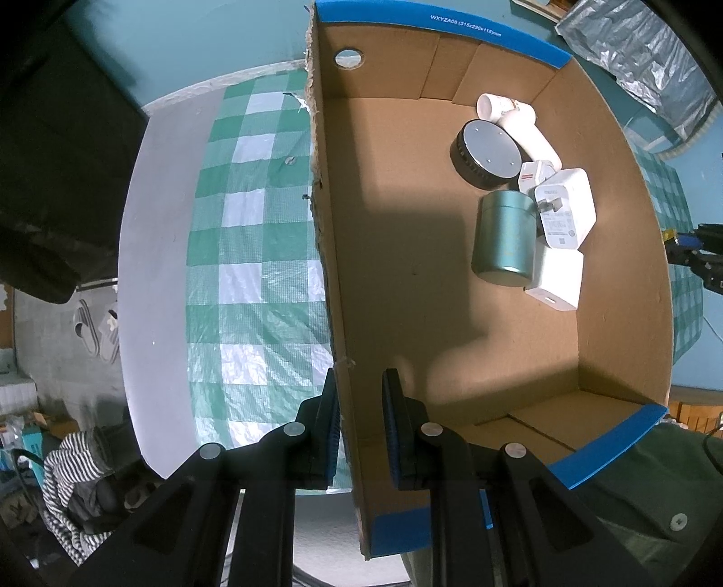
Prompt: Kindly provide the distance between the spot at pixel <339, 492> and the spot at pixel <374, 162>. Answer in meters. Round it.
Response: About 0.26 meters

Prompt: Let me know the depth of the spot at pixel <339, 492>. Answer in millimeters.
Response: About 182 millimeters

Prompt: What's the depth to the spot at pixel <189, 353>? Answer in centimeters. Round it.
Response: About 18 centimeters

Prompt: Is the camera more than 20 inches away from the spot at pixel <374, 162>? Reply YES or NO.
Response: NO

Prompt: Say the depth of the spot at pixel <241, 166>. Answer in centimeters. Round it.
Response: About 20 centimeters

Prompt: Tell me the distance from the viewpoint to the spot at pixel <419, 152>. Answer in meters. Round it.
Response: About 0.20 meters

